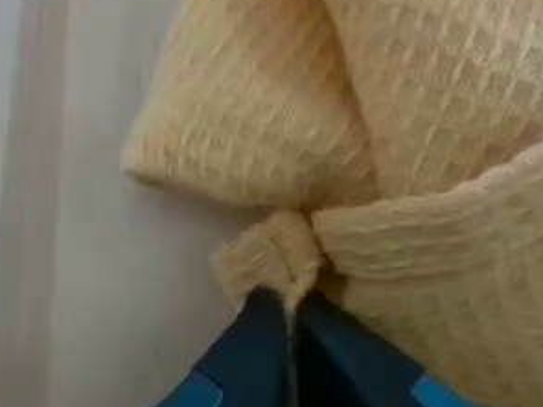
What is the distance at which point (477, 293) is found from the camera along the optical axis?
0.093 meters

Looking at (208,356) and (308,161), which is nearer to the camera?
(208,356)

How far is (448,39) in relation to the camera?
9.5cm

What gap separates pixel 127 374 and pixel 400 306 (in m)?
0.048

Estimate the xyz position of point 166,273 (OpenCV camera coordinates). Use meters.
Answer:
(-0.019, 0.012, 0.105)

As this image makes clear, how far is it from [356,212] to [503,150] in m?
0.024

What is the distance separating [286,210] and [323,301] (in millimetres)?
16

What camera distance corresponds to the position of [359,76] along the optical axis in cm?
9.9

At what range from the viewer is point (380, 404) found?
0.066 meters

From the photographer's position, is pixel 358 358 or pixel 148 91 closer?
pixel 358 358

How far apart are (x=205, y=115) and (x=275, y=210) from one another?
2.0cm

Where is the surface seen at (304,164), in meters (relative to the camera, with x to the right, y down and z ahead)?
(0.005, -0.006, 0.100)

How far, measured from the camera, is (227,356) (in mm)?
77

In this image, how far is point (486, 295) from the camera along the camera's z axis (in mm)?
93

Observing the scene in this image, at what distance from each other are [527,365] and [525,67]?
45 millimetres

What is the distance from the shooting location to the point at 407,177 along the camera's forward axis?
0.319ft

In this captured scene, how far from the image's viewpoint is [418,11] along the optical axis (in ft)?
0.313

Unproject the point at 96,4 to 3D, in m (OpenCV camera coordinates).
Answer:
(-0.033, -0.037, 0.110)

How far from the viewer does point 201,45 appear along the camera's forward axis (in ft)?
0.336
